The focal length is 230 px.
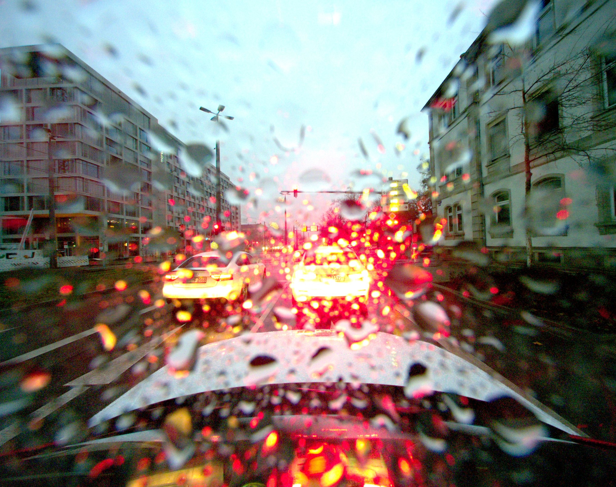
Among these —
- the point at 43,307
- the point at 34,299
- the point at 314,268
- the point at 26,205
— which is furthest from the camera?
the point at 26,205

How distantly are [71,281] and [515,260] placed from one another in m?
21.6

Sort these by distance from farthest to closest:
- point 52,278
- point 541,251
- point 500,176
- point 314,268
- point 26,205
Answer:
point 26,205 → point 52,278 → point 500,176 → point 541,251 → point 314,268

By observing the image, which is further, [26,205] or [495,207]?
[26,205]

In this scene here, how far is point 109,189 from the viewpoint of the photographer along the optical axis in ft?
152

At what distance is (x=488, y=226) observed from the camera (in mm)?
12925

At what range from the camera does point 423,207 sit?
15647mm

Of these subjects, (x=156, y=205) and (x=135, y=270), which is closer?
(x=135, y=270)

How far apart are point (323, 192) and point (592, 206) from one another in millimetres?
9986

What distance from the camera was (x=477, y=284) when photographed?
634 centimetres

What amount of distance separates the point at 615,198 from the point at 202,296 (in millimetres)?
13024

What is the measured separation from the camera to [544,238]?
9724 millimetres

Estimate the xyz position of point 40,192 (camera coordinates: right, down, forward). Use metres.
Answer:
(-47.47, -8.54, 40.33)

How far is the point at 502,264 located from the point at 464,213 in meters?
4.05

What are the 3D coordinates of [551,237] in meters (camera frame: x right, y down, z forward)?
(9.78, -0.17, 9.44)

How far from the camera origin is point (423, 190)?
15535 mm

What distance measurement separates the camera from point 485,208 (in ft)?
42.8

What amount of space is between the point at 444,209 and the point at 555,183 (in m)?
7.41

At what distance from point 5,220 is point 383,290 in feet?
240

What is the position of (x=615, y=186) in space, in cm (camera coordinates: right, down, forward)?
(1000, -181, 761)

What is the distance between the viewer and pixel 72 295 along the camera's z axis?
267 inches

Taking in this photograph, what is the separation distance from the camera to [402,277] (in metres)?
10.4
